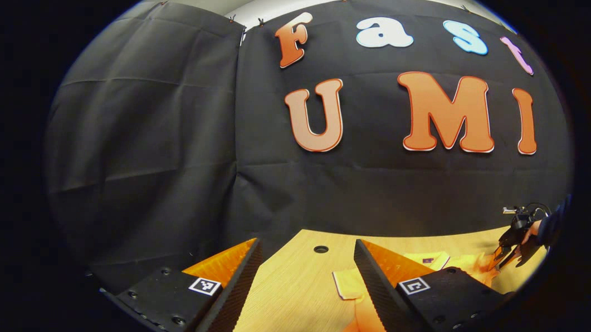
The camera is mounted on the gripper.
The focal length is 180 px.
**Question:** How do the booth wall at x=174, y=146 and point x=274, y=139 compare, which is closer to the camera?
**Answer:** Looks like the booth wall at x=174, y=146.

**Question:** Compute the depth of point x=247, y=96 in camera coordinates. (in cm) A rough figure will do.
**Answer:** Somewhere near 89 cm.

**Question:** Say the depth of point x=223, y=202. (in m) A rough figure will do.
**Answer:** I'd say 0.84 m.

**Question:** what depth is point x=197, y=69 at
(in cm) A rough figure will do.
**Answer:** It's roughly 71 cm from the lens.

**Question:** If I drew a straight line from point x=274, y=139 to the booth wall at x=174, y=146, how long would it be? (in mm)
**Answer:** That's roughly 475 mm.

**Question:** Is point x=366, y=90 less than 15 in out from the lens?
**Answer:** No.

